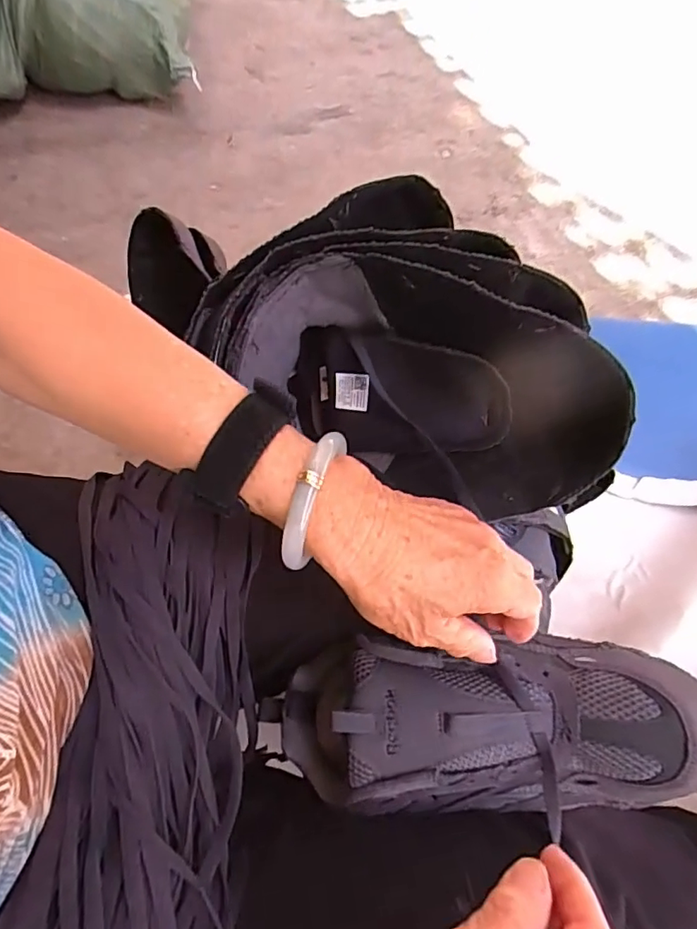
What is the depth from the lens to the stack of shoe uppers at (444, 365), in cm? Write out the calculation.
Edge pixels: (270, 239), (608, 488)
True size parallel to the image plane ~ 28.4 cm
Size in the image = sqrt((608 - 270)**2 + (488 - 239)**2) = 420 px
Focal length ~ 540 px
Distance = focal length * true size / size in the image = 540 * 28.4 / 420 = 36.5 cm
